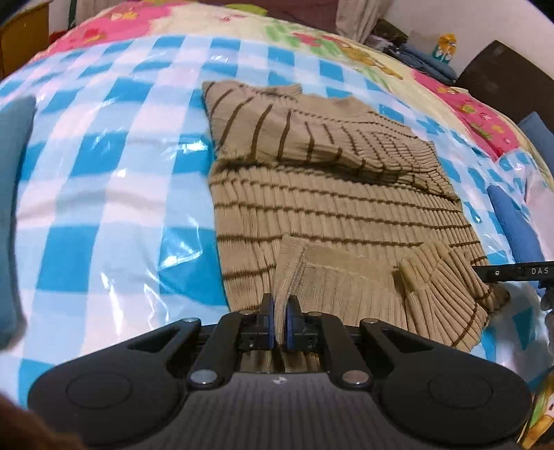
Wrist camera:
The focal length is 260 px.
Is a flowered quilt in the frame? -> Yep
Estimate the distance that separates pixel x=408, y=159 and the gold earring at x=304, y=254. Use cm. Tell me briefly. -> This photo doesn't show any gold earring.
